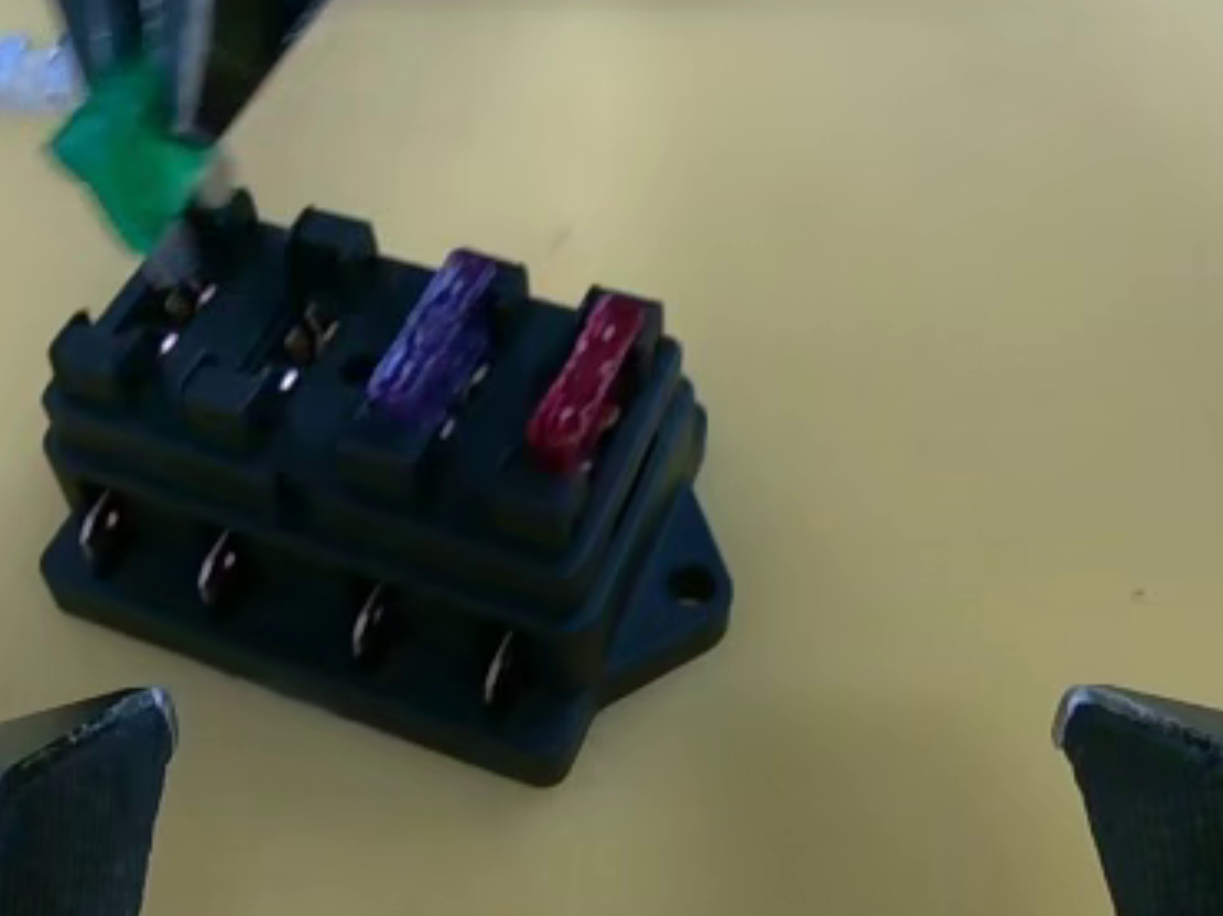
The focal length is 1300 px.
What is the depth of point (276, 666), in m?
0.140
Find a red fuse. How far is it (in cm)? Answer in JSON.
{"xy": [573, 418], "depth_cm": 12.1}
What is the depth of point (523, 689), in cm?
13.6
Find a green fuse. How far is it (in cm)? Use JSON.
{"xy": [117, 143], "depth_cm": 10.7}
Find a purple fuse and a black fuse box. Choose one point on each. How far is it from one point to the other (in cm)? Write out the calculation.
Purple fuse: pixel (441, 348), depth ≈ 12.5 cm
Black fuse box: pixel (464, 596), depth ≈ 12.9 cm
Difference in the image plane ≈ 2.4 cm
Depth difference = 12.9 - 12.5 = 0.4 cm
Distance = sqrt(difference in the image plane^2 + depth difference^2) = sqrt(2.4^2 + 0.4^2) = 2.4 cm
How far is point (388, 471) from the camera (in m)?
0.122
